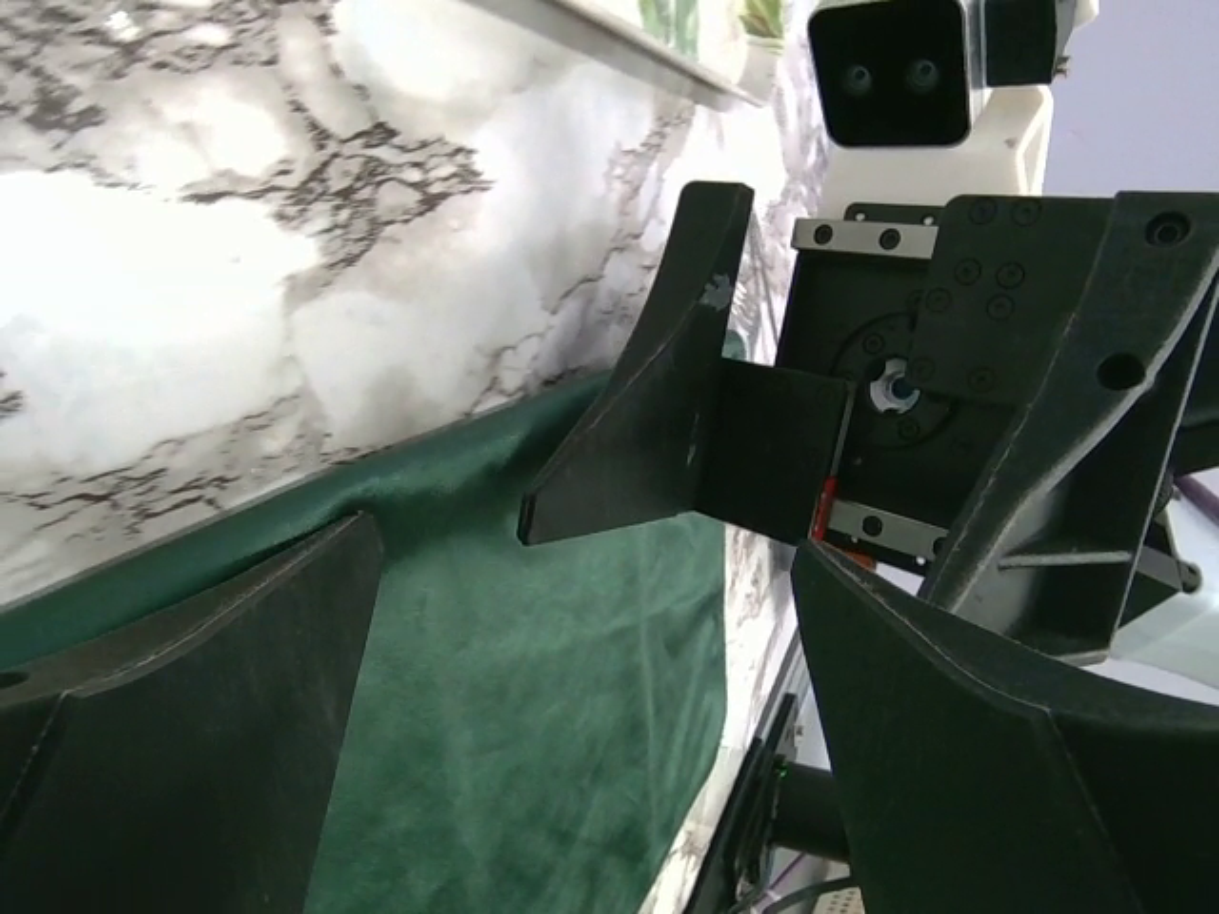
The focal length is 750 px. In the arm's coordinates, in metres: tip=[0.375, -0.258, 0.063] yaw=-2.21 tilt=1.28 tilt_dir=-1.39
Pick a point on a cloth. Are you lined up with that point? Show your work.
Cloth: pixel (536, 728)
Spot straight below the gripper: (401, 542)
Offset right in the image ~ 0.064 m
Offset up in the image ~ -0.071 m
Image right, in the arm's axes = (cos(yaw), sin(yaw)) = (cos(-2.21), sin(-2.21)) = (-0.597, -0.803)
Image up, in the arm's axes = (-sin(yaw), cos(yaw)) = (0.803, -0.597)
Move = offset right * image right + offset up * image up = 0.064 * (-0.597, -0.803) + (-0.071) * (0.803, -0.597) = (-0.095, -0.009) m
Goal = tip + move = (0.375, -0.258) + (-0.095, -0.009) = (0.280, -0.267) m
Length of the move = sqrt((-0.095)**2 + (-0.009)**2) = 0.095 m
Lined up (within 0.02 m)? 0.095 >= 0.02, so no
